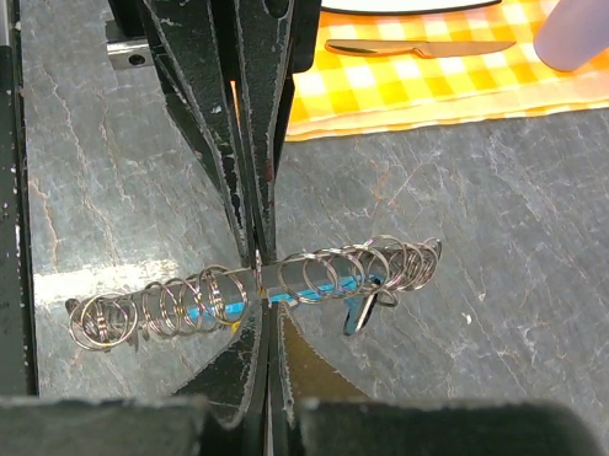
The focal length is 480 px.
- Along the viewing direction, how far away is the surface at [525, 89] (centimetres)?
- ~52 cm
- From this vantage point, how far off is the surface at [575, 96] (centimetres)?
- ~53 cm
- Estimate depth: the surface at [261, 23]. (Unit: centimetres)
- ~13 cm
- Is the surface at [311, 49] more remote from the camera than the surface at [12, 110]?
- no
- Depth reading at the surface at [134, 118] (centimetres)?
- ~42 cm
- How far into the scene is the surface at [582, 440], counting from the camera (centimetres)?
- ~3 cm
